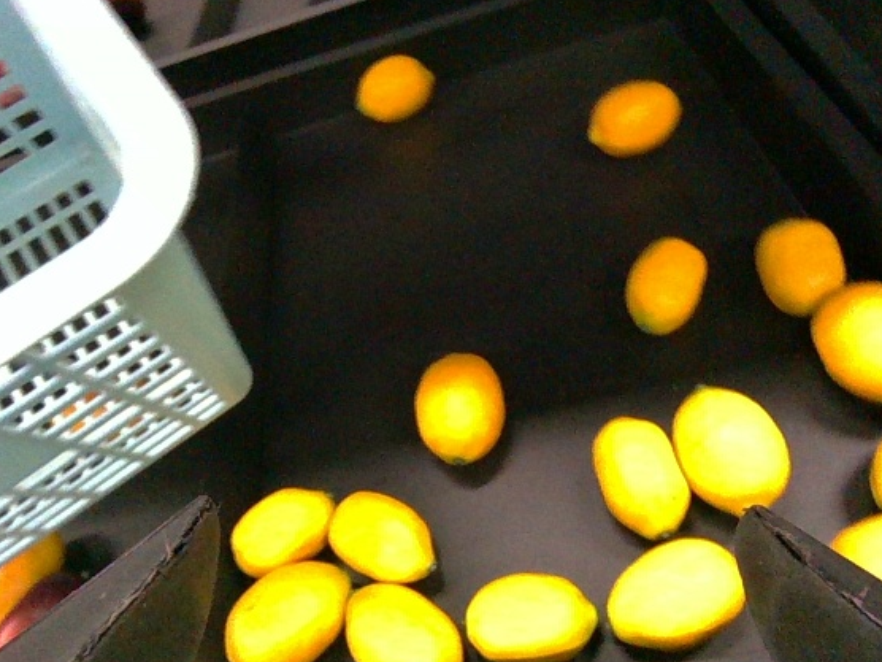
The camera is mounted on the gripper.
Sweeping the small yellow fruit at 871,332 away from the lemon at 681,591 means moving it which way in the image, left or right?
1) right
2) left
1) right
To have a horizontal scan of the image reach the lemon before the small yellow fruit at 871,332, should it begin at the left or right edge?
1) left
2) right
1) left
